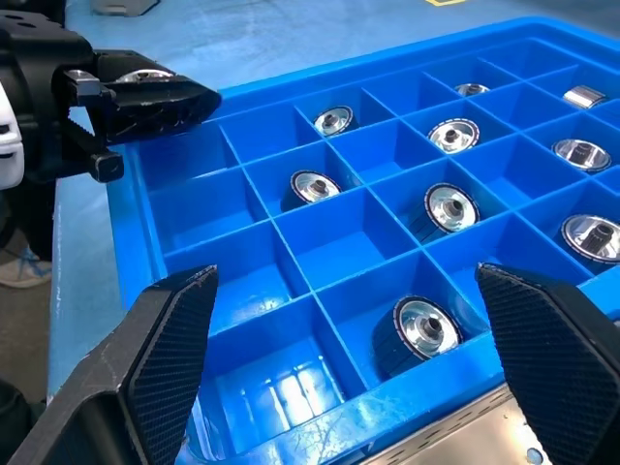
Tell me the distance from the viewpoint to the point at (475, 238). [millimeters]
200
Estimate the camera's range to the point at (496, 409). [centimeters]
16.4
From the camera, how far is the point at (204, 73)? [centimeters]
43.1
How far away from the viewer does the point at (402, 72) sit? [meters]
0.293
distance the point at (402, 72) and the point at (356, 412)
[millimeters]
260
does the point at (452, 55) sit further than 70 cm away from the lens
No
